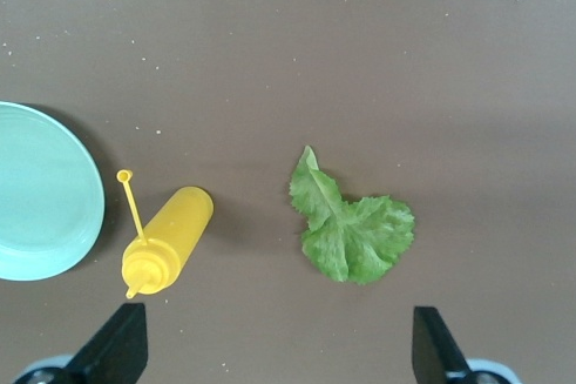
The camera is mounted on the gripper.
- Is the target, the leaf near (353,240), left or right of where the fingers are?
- Right
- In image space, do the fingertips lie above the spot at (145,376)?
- Yes
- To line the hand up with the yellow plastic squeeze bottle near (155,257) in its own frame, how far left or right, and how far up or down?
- 11.2 centimeters left / 4.6 centimeters down
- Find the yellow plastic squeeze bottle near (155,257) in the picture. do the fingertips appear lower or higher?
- Lower
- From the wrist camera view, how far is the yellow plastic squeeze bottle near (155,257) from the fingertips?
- Approximately 22.5 centimeters
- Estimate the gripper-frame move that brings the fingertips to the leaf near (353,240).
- 5.8 centimeters right / 7.8 centimeters down / 33.2 centimeters forward
